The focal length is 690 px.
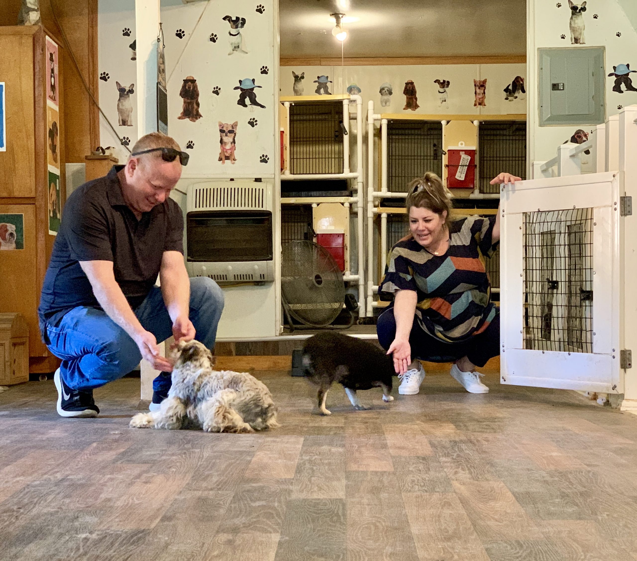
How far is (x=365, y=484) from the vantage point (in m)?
1.64

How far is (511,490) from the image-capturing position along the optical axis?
1.59 metres

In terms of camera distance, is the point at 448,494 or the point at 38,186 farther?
the point at 38,186

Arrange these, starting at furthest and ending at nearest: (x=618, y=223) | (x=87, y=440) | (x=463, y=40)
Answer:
1. (x=463, y=40)
2. (x=618, y=223)
3. (x=87, y=440)

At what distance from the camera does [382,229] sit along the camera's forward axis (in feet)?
19.0

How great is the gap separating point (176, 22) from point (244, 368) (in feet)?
7.39

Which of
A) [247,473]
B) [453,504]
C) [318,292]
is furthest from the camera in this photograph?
[318,292]

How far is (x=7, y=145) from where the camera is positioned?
3881 millimetres

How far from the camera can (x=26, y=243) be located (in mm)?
3875

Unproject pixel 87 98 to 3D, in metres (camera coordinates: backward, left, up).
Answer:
(-4.41, 1.47, 1.15)

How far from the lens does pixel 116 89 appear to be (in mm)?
4426

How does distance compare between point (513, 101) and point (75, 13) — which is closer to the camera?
point (75, 13)

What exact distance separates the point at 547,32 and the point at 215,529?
13.0 feet

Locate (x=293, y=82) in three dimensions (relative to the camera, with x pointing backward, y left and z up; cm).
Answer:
(-692, 24, 197)

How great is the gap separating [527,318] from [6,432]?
2.20 metres

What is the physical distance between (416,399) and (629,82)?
8.58 ft

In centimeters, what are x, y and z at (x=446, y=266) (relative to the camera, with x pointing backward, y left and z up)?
(-318, -59, 6)

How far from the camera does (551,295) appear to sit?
3201 millimetres

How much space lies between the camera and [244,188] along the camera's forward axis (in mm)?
4285

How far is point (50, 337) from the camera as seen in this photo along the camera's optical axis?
2.62 meters

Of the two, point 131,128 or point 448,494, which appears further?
point 131,128

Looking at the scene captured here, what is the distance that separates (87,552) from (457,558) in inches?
25.0

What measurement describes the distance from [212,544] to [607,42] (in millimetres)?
4153
